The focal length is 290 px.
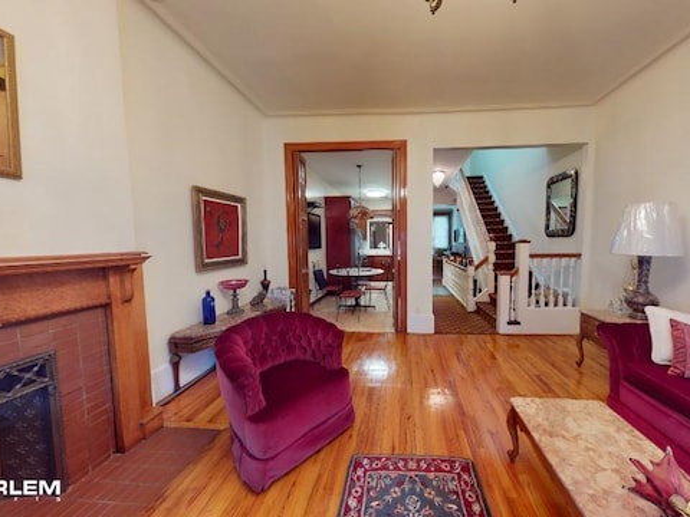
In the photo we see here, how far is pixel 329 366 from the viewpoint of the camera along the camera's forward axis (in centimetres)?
208

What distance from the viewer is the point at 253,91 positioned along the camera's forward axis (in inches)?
138

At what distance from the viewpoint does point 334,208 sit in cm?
757

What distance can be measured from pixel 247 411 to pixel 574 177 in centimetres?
444

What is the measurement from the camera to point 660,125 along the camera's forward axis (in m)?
2.22

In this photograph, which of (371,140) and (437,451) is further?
(371,140)

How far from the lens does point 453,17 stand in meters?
2.09

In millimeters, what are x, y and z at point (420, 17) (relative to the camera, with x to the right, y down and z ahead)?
(602, -1828, 2134)

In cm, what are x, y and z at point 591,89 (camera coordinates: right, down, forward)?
(281, -191, 285)

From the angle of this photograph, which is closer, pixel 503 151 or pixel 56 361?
pixel 56 361

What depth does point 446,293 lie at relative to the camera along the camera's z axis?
6.62 metres

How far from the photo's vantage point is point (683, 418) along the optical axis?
121cm

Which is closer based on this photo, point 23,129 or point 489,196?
point 23,129

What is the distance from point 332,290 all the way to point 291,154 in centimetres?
355

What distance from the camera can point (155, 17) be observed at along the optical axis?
2453 mm

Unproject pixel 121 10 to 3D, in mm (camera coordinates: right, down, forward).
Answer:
(-1431, -1647, 2211)

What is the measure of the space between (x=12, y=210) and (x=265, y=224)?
2.62m

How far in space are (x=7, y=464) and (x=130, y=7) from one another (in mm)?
2772

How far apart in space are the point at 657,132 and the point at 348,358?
149 inches

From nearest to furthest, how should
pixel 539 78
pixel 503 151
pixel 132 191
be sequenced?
pixel 132 191, pixel 539 78, pixel 503 151

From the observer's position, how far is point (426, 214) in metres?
3.73

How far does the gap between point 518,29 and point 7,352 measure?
371 centimetres

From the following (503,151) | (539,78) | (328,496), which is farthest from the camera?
(503,151)
